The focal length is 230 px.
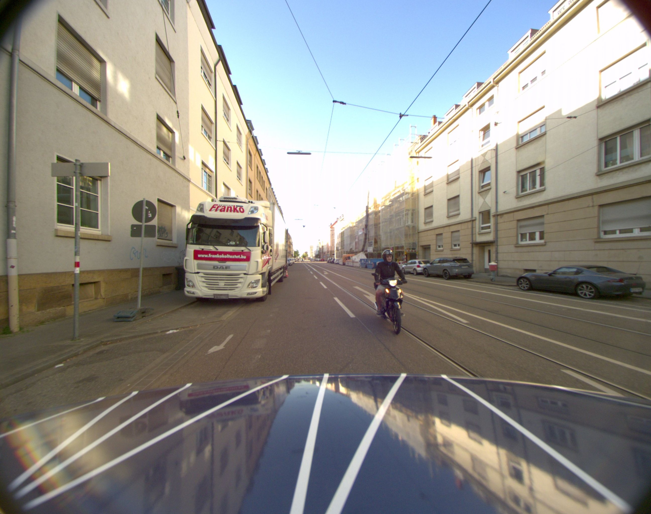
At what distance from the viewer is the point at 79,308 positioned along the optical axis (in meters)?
5.99

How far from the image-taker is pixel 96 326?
17.5 ft

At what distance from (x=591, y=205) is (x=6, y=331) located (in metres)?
20.8

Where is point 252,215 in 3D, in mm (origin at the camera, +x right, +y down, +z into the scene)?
(-2441, -1436, 7519)

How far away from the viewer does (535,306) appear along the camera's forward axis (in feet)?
25.0

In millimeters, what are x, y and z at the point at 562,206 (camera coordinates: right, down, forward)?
(12944, -2934, 12554)

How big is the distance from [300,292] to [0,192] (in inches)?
350

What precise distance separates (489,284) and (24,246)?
18.1m

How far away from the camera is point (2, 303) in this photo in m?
4.33

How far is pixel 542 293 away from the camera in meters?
10.5

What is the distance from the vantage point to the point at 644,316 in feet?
21.3

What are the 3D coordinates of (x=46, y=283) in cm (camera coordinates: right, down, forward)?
(-625, 53, 510)

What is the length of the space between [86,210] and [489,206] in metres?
22.4

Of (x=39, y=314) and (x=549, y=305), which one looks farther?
(x=549, y=305)

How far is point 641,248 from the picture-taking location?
9654 millimetres

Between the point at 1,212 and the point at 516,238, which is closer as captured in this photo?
the point at 1,212

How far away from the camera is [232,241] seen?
708cm

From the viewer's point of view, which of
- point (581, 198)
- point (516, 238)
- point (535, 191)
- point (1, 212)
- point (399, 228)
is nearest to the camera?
point (1, 212)

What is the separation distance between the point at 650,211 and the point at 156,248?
20.3m

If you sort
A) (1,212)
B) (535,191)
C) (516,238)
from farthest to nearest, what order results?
(516,238) > (535,191) > (1,212)

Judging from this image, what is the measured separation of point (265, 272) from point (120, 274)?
4440mm

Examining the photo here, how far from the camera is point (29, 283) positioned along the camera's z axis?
4.79m

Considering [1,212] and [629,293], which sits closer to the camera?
[1,212]
